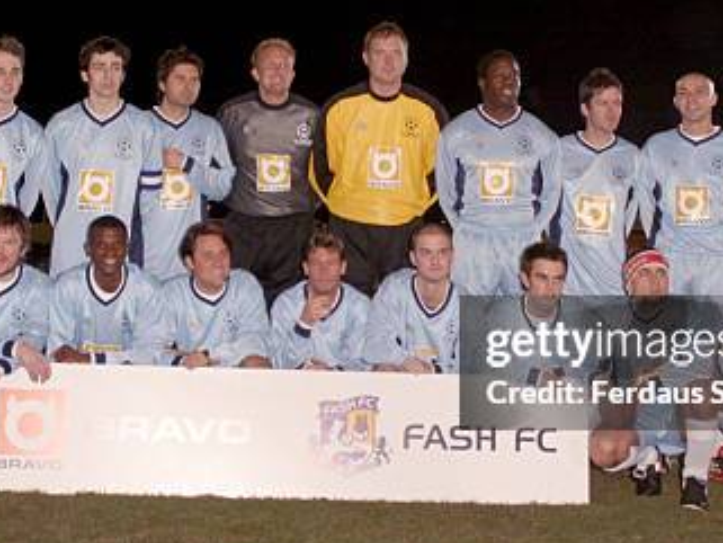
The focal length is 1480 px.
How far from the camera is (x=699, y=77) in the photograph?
25.8 feet

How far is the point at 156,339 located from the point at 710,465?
8.88 ft

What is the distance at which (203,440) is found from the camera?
6.32m

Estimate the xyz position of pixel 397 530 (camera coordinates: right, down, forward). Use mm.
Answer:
(139, 999, 5697)

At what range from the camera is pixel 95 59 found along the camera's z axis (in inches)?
302

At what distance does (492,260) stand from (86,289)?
2172mm

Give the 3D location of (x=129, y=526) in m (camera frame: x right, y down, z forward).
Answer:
(-0.89, 0.97, 5.64)

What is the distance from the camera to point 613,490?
6758 mm

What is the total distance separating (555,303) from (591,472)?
2.83 feet

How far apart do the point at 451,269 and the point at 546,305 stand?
25.4 inches

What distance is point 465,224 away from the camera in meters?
7.97

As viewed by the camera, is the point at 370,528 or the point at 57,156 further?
the point at 57,156

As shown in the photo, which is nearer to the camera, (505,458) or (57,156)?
(505,458)

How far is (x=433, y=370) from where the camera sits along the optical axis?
264 inches

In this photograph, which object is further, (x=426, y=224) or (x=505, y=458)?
(x=426, y=224)

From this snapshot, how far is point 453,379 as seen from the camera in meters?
6.32

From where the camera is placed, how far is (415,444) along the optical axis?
632 centimetres

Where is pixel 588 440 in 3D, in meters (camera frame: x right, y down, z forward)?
(1.01, 0.75, 6.59)

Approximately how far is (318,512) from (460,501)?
0.67 metres

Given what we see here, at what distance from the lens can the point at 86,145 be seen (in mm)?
7769

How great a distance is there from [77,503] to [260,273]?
2.39 m
